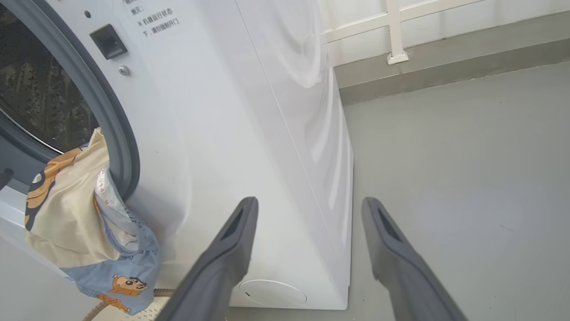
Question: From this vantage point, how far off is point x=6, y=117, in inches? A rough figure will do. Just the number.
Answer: 15

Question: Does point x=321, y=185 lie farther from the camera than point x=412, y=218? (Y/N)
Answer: N.

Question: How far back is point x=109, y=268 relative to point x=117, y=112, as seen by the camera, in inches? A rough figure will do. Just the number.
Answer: 4

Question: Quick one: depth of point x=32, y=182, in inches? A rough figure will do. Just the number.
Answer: 13

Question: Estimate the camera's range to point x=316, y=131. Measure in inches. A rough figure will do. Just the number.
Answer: 14

